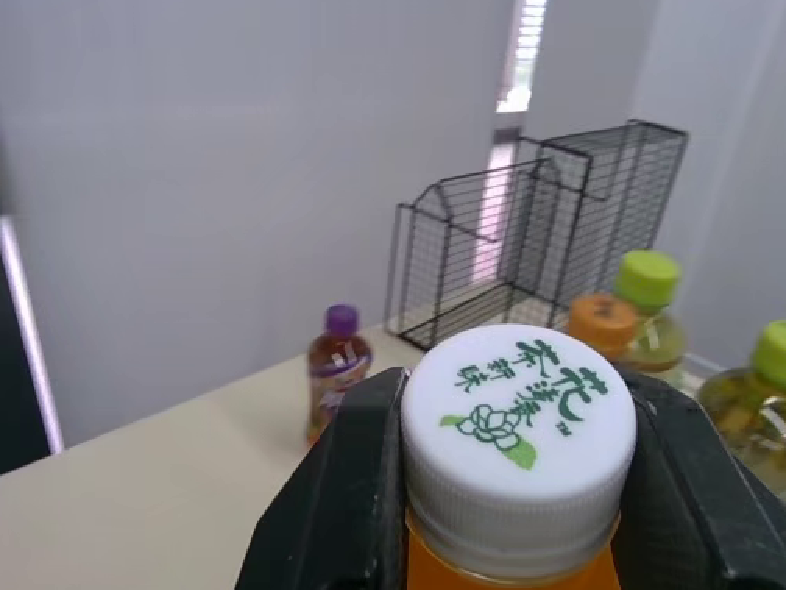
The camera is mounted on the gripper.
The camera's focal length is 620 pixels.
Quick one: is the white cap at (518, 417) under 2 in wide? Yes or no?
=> yes
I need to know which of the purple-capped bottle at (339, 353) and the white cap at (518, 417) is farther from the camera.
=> the purple-capped bottle
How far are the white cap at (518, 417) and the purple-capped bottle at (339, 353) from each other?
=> approx. 18.9 in
